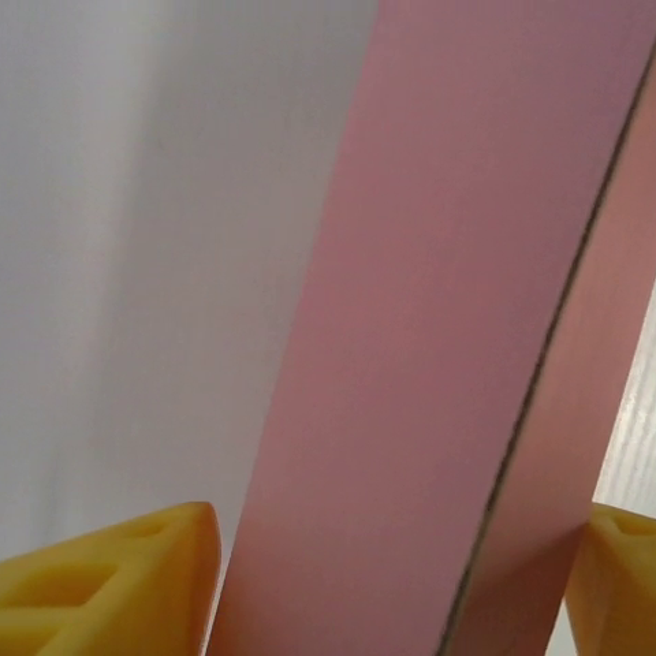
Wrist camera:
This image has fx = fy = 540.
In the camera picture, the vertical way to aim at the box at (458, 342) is up.
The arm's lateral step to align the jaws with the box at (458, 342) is 0.7 cm right.
